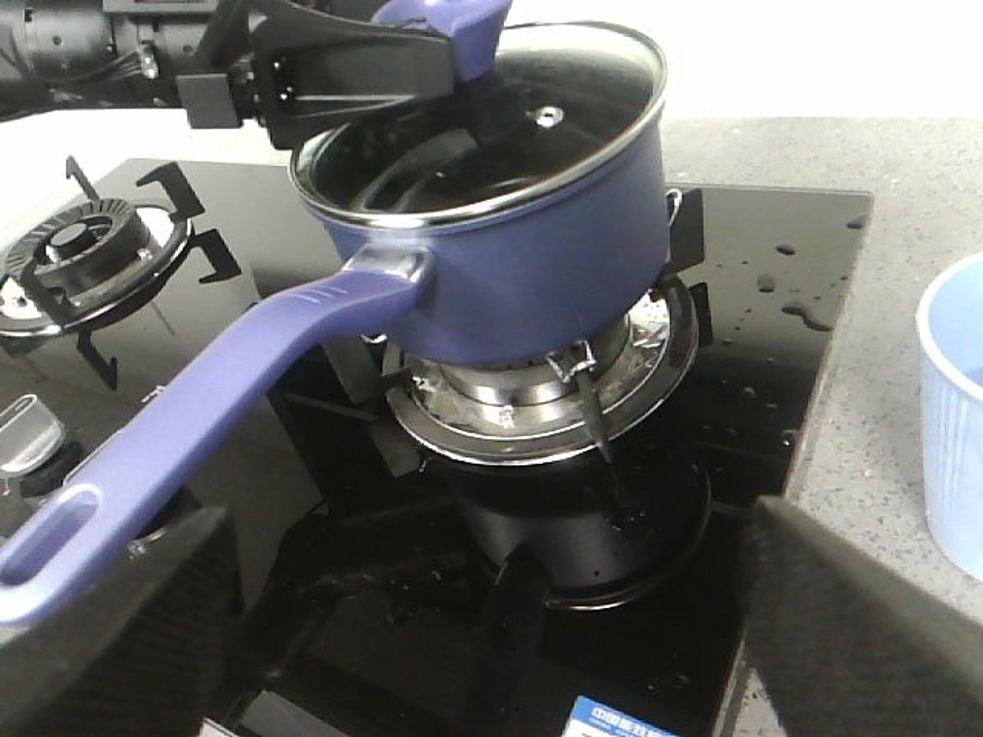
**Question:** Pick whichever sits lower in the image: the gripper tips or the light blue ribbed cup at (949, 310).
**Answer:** the gripper tips

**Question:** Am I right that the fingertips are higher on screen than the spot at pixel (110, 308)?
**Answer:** no

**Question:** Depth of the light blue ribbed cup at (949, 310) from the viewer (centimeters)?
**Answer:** 25.8

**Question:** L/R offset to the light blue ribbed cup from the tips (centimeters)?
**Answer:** right 15.5

